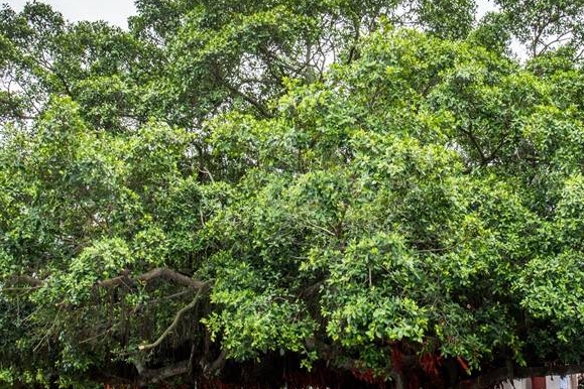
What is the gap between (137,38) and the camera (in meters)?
14.3

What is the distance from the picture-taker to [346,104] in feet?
28.0

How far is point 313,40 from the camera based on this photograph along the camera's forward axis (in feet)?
39.0

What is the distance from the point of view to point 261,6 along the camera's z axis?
13.3 m

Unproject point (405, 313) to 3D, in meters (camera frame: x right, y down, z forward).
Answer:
(1.09, 1.14, 6.95)

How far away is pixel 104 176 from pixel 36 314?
2759mm

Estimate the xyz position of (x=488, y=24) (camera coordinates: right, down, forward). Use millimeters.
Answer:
(3371, -2910, 12523)

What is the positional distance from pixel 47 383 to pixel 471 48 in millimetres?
11805

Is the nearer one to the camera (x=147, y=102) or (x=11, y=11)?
(x=147, y=102)

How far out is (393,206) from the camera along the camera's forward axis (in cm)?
740

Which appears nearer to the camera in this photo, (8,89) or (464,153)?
(464,153)

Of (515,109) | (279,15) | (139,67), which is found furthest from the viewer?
(139,67)

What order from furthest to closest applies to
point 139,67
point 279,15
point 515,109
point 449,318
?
point 139,67 → point 279,15 → point 515,109 → point 449,318

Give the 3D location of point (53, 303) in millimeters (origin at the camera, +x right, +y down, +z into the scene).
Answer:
(-2888, 1334, 9116)

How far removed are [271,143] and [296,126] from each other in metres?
0.66

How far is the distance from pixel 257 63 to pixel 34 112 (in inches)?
172

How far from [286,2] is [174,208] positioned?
15.7ft

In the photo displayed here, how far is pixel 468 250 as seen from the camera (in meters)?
7.09

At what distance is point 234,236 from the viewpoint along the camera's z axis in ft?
27.5

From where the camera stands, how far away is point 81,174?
26.4 feet

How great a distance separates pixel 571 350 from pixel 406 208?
4371 mm

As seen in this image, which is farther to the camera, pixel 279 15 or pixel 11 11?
pixel 11 11

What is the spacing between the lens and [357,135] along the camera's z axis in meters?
7.76
